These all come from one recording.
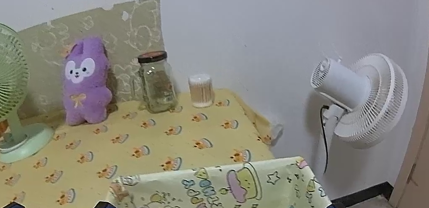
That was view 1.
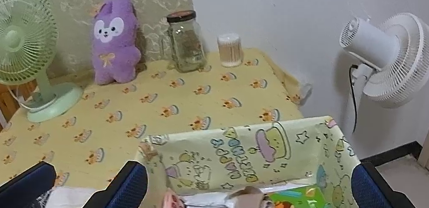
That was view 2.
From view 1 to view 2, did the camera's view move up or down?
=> down
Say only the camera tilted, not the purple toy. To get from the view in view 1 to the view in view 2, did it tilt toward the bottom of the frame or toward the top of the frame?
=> toward the bottom of the frame
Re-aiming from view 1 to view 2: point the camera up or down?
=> down
